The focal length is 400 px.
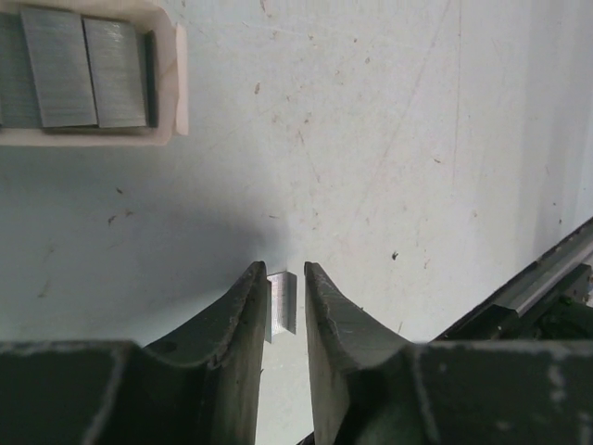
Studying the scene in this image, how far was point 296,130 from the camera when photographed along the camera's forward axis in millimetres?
153

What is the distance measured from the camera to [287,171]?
154 mm

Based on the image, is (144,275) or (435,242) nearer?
(144,275)

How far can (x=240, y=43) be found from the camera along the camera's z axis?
0.131 metres

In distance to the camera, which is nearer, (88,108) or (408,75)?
(88,108)

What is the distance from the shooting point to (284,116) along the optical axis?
14.8cm

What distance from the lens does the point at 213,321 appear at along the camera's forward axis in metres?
0.090

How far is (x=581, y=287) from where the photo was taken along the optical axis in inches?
16.61

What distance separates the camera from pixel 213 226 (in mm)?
137

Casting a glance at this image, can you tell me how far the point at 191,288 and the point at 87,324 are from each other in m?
0.033

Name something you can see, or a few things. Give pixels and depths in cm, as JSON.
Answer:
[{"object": "open white box", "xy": [170, 93], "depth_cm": 10.6}, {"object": "metal rail", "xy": [560, 260], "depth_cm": 40.2}, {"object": "short staple strip", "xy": [283, 301], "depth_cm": 16.4}]

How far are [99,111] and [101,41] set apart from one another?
0.017m

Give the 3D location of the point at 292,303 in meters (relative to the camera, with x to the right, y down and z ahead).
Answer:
(-0.002, 0.034, 0.168)

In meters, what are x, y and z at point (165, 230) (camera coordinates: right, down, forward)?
(-0.042, 0.002, 0.126)

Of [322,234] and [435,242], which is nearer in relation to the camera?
[322,234]

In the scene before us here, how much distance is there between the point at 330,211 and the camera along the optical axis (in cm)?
17.3

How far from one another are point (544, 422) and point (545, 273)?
1.353 feet

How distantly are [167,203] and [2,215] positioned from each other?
0.141 ft
